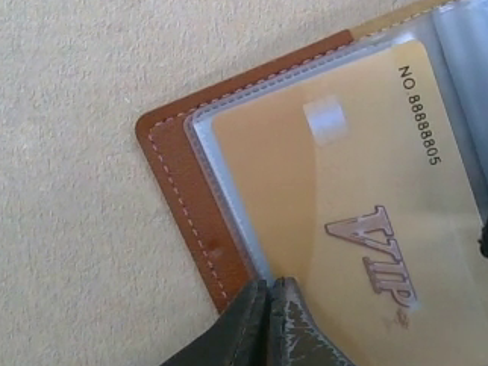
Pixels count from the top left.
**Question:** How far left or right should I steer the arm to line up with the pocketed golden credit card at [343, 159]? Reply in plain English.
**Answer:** For the pocketed golden credit card: 0.019 m right.

